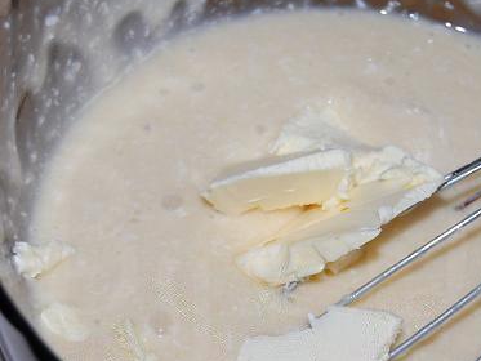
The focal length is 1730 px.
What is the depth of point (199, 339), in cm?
46.4
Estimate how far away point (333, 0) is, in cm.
56.8
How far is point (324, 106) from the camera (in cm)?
53.2
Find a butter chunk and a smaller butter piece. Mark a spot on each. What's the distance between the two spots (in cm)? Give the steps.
Butter chunk: pixel (343, 219), depth ≈ 47.0 cm
Smaller butter piece: pixel (283, 182), depth ≈ 47.3 cm
Gap across the image ≈ 2.0 cm
Depth gap = 47.3 - 47.0 = 0.3 cm
Distance = √(gap across the image² + depth gap²) = √(2.0² + 0.3²) = 2.0 cm
